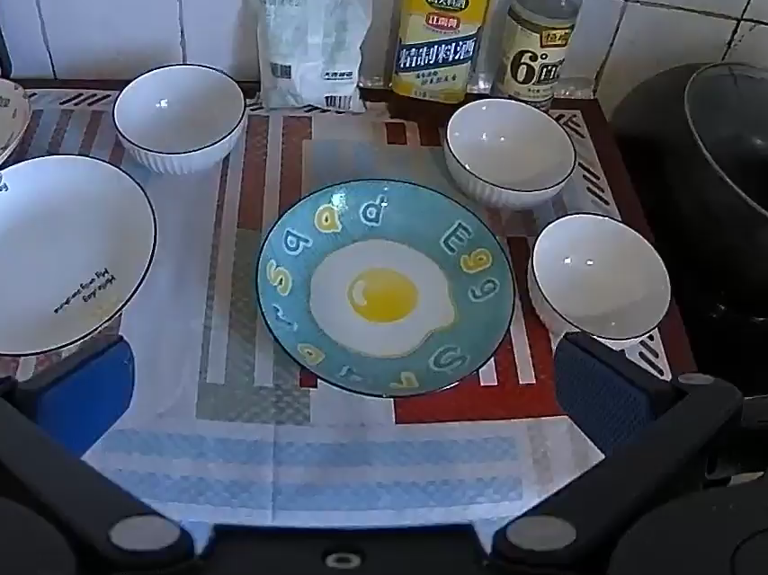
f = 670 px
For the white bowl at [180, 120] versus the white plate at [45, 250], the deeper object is the white bowl.
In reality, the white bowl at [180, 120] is 117 mm wide.
